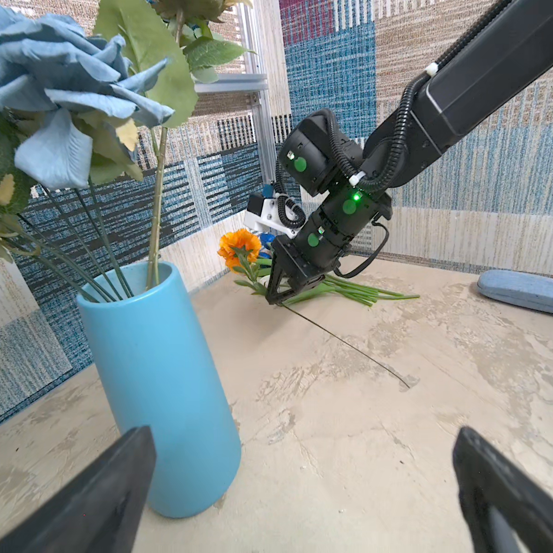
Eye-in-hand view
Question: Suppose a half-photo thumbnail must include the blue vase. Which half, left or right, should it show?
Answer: Left.

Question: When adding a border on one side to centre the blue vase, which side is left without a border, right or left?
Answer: Right.

